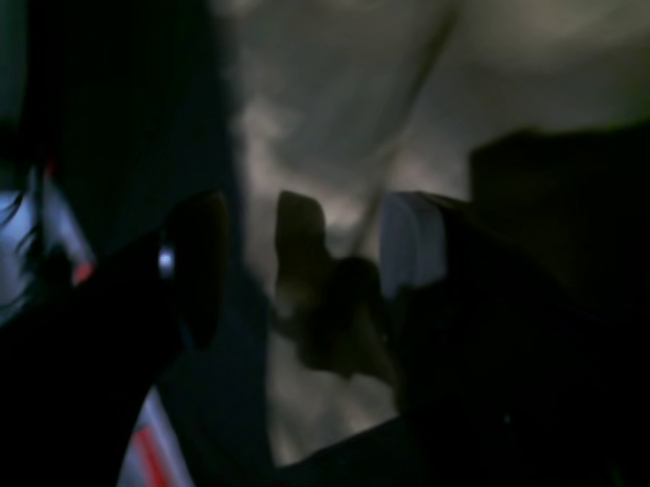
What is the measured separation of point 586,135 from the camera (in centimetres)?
8.8

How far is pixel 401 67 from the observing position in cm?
11.2

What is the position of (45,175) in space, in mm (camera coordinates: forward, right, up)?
(538, -422, 102)

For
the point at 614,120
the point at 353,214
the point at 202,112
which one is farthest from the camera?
the point at 202,112

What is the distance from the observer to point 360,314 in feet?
0.472

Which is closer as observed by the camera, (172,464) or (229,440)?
(229,440)

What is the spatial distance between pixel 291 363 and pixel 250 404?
0.063 m

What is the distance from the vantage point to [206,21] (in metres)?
0.179

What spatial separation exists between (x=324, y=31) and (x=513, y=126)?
7.2 centimetres

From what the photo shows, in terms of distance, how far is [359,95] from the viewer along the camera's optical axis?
0.124 metres

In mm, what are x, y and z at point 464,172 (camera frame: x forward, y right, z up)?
(109, 41, 21)

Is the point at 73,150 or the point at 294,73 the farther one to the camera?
the point at 73,150

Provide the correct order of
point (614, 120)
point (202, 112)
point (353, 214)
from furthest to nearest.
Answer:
point (202, 112)
point (353, 214)
point (614, 120)

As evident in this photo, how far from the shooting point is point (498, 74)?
9.8cm

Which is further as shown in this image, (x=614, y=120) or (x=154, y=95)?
(x=154, y=95)

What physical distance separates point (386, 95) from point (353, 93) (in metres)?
0.013

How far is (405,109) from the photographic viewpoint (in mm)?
116

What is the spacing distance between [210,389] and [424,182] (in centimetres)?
22.6

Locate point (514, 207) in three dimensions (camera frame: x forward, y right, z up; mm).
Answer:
(102, 52, 10)

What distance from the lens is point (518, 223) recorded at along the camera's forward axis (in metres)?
0.102

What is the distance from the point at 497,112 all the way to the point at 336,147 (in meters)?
0.055

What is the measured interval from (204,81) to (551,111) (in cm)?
16.4

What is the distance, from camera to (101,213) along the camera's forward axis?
0.378 meters
